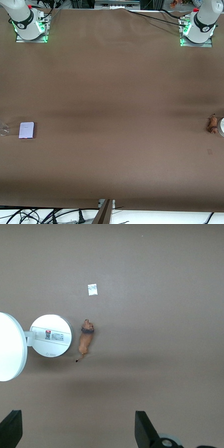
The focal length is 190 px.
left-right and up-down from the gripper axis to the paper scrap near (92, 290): Right by 1.4 cm and up by 17.6 cm.
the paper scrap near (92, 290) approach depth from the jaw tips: 39.1 cm.
